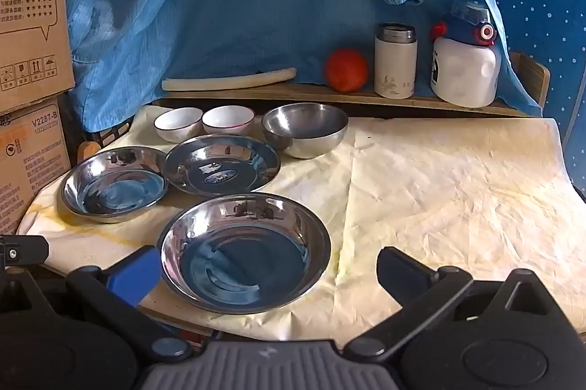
1. with the cream cloth located at x=478, y=195 as reference, is the steel bowl located at x=309, y=123 up or down in the image
Up
2. Given that the cream cloth located at x=478, y=195 won't move, must the steel bowl located at x=309, y=123 go left or right to reach it?
Right
3. Is a finger opening of 10 cm wide enough for the orange ball? True or false?
True
4. To place the orange ball at the cream cloth located at x=478, y=195, which direction across the image would it travel, left or right?
Right
5. Image-space vertical direction needed to move the steel bowl located at x=309, y=123 onto the white bottle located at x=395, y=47: up or down?
Up
6. i want the white bottle located at x=395, y=47 where the orange ball located at x=346, y=68 is. how far left/right, up/down and forward/back in camera terms?
Left: 6.6 cm, then down: 2.2 cm, then forward: 4.9 cm
